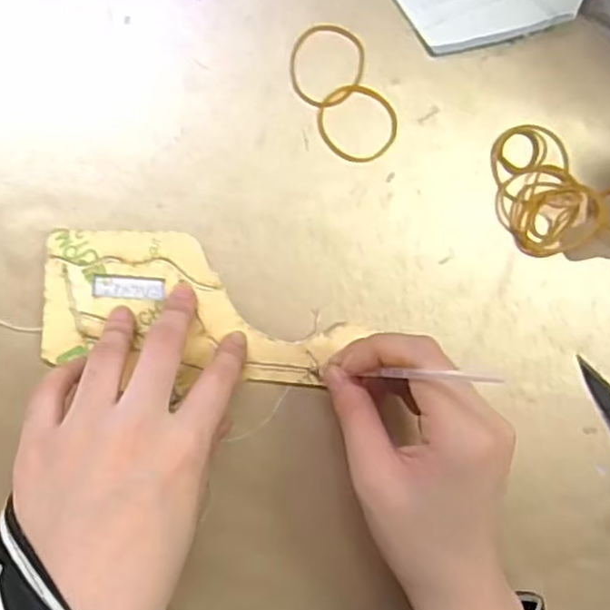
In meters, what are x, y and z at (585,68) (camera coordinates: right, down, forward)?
(0.155, -0.132, 0.410)

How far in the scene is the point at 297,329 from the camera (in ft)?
1.22

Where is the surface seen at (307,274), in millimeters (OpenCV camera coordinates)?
(0, -16, 374)

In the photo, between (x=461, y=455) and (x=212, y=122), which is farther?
(x=212, y=122)

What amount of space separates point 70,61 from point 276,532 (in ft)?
0.85

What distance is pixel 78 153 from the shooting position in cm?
34.6

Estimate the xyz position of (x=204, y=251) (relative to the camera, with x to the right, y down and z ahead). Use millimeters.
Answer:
(-51, -27, 360)

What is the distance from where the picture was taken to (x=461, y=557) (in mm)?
315

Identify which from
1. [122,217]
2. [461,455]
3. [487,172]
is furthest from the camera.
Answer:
[487,172]

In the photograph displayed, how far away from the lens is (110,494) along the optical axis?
0.27 metres

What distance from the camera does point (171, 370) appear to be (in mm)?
307

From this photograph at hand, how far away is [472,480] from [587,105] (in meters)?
0.23

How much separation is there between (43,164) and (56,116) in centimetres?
2.5

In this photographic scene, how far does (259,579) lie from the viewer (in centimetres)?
37.4

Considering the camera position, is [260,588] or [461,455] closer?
[461,455]

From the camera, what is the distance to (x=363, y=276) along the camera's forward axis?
380 millimetres

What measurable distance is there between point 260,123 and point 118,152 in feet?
0.24

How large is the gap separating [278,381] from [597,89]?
0.24 meters

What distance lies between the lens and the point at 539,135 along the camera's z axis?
401mm

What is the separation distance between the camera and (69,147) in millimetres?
345

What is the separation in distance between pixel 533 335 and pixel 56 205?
10.22 inches

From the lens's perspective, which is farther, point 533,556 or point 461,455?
point 533,556

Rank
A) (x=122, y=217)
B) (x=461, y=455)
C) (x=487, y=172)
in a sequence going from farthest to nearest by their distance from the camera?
(x=487, y=172)
(x=122, y=217)
(x=461, y=455)
